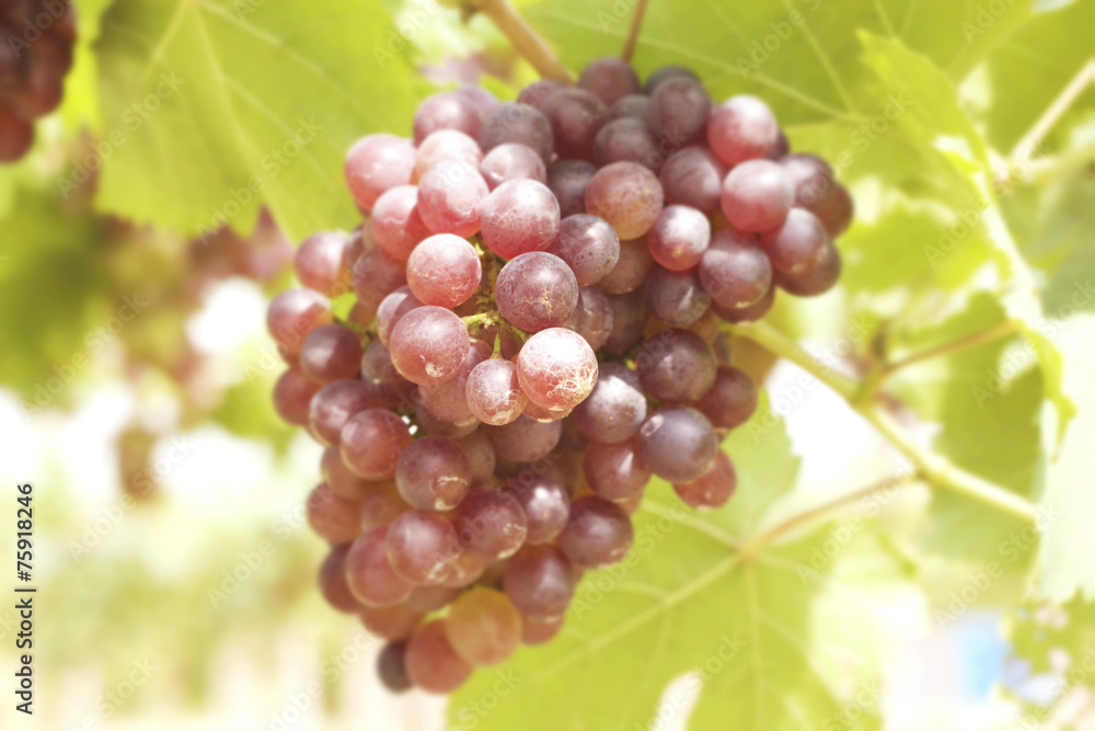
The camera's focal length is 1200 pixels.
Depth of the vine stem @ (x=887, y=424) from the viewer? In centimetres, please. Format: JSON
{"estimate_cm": 37.1}
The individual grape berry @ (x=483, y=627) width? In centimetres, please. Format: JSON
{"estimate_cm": 1.9}
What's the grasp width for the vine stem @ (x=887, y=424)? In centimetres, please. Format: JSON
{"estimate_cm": 0.6}
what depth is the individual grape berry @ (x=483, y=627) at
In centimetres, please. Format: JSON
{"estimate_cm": 28.7}
